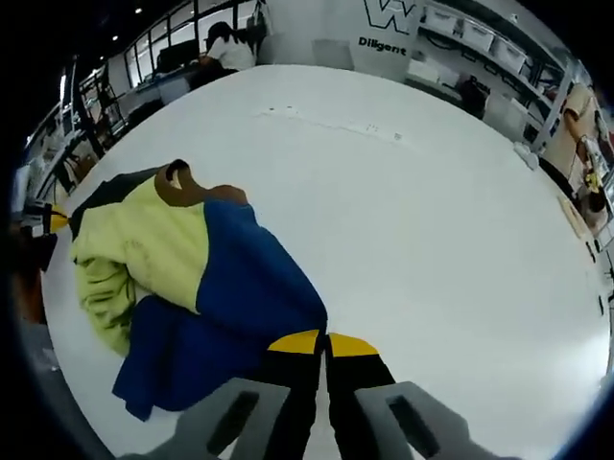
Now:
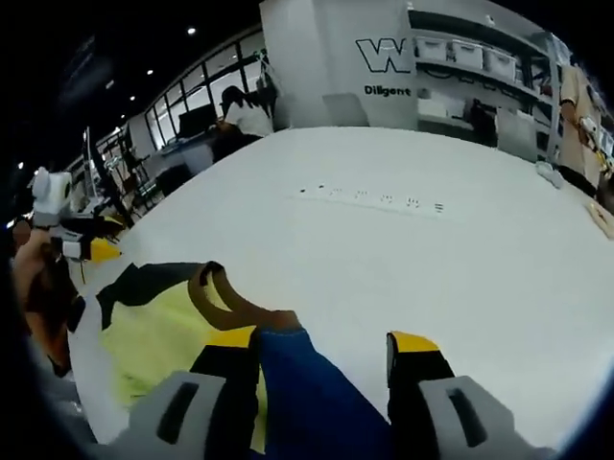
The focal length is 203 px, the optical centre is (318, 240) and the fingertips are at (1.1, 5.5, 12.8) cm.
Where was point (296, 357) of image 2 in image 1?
[240, 226]
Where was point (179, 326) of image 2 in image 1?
[144, 213]
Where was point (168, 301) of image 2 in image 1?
[135, 197]
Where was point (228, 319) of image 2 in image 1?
[187, 200]
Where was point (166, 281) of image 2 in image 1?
[135, 182]
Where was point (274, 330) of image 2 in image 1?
[223, 199]
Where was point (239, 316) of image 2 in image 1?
[196, 194]
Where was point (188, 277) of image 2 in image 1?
[156, 172]
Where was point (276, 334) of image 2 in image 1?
[224, 202]
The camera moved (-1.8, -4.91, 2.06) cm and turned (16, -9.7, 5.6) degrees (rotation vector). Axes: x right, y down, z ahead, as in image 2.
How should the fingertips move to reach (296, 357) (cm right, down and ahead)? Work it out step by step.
In image 1: (240, 226)
Lens distortion: too large to triangulate
Depth by eye ~ 13.5 cm
Right of the camera ~ -1.6 cm
Down from the camera ~ 8.9 cm
From the fingertips = (right, down, depth) - fingertips = (-1.6, 8.9, 13.5) - (1.1, 5.5, 12.8) = (-2.7, 3.4, 0.7) cm
Between the fingers? no
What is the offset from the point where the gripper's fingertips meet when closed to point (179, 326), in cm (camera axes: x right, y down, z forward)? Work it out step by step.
In image 1: (144, 213)
Lens distortion: too large to triangulate
Depth by eye ~ 16.6 cm
Right of the camera ~ -14.9 cm
Down from the camera ~ 9.2 cm
From the fingertips = (right, down, depth) - fingertips = (-14.9, 9.2, 16.6) - (1.1, 5.5, 12.8) = (-16.0, 3.7, 3.8) cm
Between the fingers? no
